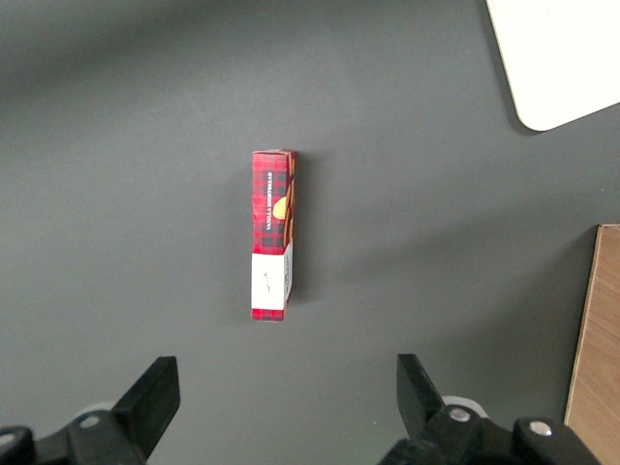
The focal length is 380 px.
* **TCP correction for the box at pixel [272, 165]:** left by 3.2 centimeters and up by 8.9 centimeters
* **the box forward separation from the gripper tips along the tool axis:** 28.3 centimeters
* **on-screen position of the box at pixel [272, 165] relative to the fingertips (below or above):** above
